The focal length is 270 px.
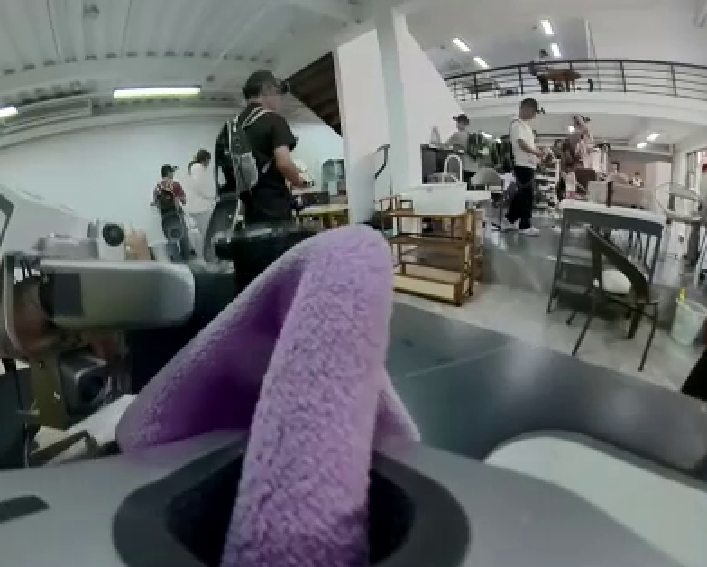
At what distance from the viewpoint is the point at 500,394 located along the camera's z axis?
19.7cm

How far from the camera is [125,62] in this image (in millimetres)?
1994

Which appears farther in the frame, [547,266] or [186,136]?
[186,136]

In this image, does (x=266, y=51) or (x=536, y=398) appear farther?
(x=266, y=51)

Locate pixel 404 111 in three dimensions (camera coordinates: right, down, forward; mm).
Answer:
(531, -1603, 2362)

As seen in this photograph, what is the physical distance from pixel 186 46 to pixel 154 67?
0.545 m

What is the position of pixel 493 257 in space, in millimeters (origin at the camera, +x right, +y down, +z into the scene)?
(1274, -236, 2430)

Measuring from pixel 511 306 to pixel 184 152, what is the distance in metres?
5.118

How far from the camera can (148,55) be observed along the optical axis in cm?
212.4

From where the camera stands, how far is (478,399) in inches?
7.64

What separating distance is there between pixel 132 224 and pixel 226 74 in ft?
9.391

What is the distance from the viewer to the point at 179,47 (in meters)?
2.221

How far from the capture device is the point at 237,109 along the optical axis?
4.210 meters

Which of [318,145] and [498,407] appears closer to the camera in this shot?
[498,407]

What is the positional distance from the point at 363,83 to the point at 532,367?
12.749 ft

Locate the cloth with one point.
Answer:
(309,369)

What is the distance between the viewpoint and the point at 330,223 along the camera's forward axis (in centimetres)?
341.2

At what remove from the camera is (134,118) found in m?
3.169
